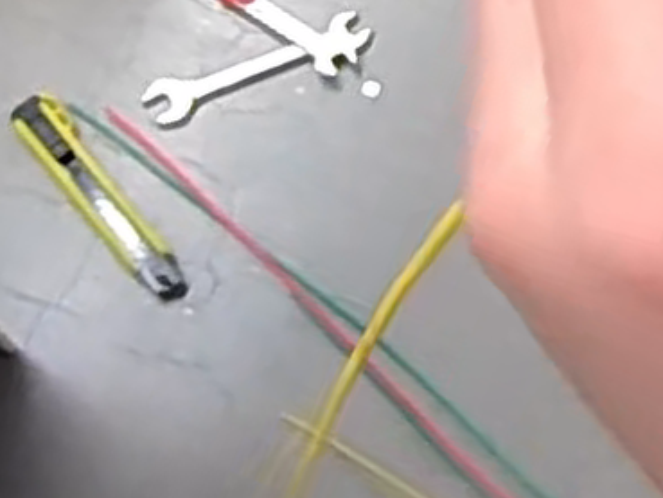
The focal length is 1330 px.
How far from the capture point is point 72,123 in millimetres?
849

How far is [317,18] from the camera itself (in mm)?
865

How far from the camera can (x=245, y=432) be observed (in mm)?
782

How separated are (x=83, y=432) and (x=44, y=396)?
0.034 metres

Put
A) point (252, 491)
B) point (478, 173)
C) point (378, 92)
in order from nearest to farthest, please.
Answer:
point (478, 173), point (252, 491), point (378, 92)

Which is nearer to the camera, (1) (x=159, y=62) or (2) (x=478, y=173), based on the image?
(2) (x=478, y=173)

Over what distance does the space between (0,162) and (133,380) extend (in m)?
0.164

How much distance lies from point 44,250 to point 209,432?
153 mm

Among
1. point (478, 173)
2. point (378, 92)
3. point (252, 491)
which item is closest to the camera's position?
point (478, 173)

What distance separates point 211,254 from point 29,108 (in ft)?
0.486

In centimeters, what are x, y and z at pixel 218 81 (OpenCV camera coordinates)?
(-7.2, -10.7, 85.7)

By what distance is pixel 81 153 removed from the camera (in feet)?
2.756

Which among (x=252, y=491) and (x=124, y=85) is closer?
(x=252, y=491)

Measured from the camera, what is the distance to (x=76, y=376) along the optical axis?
0.803 meters

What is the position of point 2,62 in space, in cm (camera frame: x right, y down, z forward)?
(-21.0, -12.0, 86.7)

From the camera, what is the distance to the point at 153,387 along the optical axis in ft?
2.605

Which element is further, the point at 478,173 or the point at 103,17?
the point at 103,17

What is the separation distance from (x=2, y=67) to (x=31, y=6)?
0.156ft

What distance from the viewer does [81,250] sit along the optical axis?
82.3cm

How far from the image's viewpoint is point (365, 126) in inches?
33.17

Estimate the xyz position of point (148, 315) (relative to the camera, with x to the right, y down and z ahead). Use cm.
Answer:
(-10.8, 3.9, 80.8)

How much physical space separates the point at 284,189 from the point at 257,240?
0.036 metres

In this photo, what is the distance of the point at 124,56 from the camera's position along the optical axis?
86.7cm
